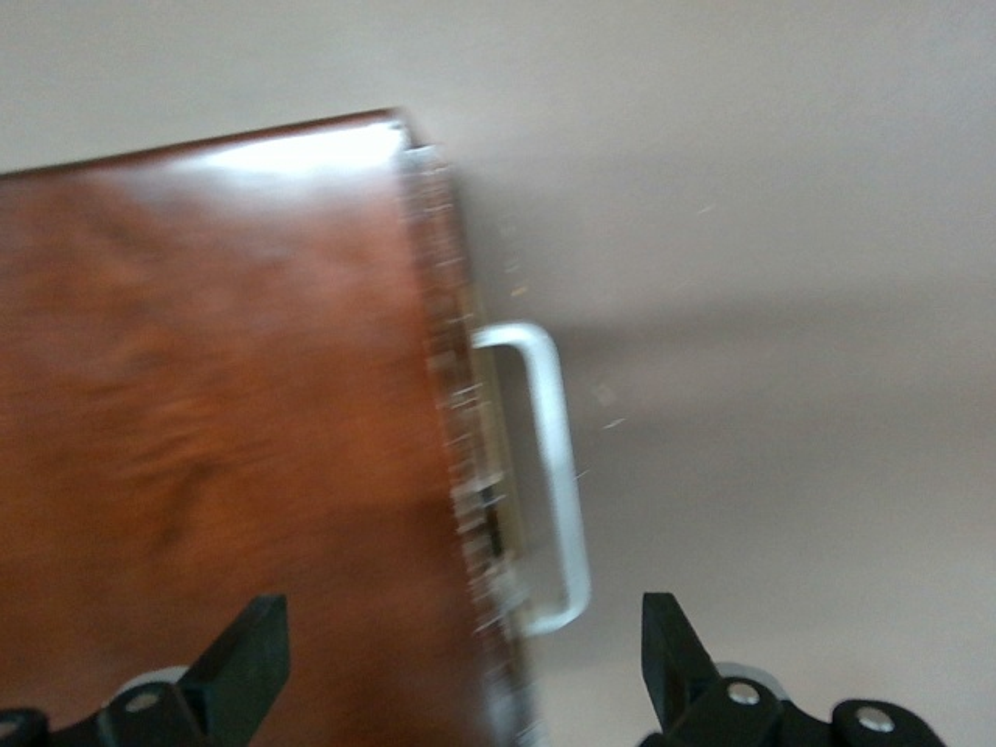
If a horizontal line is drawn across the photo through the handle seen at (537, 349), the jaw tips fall below it.
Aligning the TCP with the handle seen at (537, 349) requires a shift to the right.
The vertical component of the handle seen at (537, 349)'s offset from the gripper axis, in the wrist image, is 0.066 m up.
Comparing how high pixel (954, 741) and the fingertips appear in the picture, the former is lower.
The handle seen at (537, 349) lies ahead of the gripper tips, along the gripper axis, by 0.133 m.
